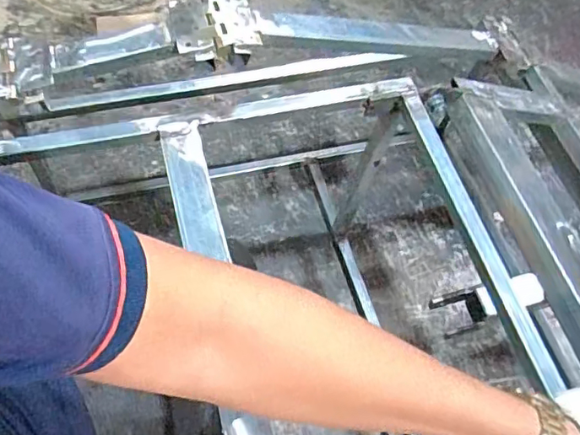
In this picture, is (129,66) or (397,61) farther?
(397,61)

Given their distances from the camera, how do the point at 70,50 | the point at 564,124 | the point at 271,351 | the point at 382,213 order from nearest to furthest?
the point at 271,351, the point at 70,50, the point at 564,124, the point at 382,213

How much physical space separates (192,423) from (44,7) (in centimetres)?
89.7

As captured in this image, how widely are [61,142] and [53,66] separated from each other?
0.091 meters

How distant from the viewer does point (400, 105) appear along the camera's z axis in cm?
57.7

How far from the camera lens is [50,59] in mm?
522

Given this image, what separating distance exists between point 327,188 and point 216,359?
2.111 ft

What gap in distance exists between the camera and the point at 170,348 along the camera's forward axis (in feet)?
0.898

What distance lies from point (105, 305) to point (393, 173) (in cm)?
75.8

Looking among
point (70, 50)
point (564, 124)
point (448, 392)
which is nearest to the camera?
point (448, 392)

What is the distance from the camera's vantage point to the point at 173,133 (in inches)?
20.62

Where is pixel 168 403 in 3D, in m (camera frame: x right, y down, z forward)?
(-0.125, 0.191, 0.538)

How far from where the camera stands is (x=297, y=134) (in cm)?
96.9

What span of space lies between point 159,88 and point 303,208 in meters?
0.330

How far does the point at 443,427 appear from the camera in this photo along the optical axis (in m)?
0.342

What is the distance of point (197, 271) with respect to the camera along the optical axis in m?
0.285

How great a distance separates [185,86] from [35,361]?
520 millimetres

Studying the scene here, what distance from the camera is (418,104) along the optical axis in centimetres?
56.0

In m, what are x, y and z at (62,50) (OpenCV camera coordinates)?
(-0.234, -0.173, 0.526)

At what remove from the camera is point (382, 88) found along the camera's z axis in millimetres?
561

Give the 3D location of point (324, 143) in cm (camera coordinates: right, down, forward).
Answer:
(6.2, -13.6, 97.3)

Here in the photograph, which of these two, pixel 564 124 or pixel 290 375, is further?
pixel 564 124

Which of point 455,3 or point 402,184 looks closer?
point 402,184
